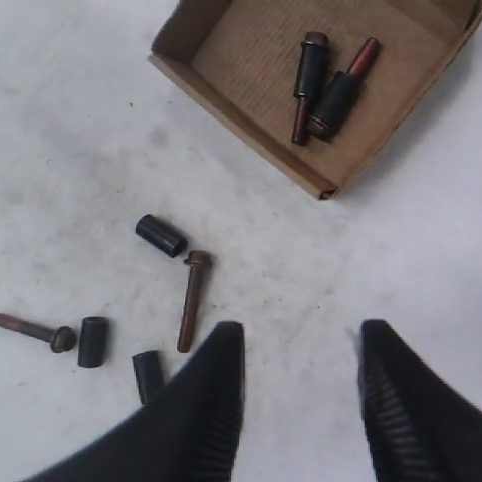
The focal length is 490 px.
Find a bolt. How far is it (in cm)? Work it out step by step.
Position in the image: (193, 299)
Edge pixels: (190, 347), (199, 250)
Apparent span = sqrt((199 - 190)**2 + (347 - 250)**2) = 97 px
True span ~ 7.1 cm
Distance from the camera = focal length * true span / apparent span = 490 * 7.1 / 97 = 35.9 cm
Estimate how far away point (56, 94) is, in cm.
38.4
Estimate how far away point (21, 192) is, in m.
0.389
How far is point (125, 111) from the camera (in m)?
0.372
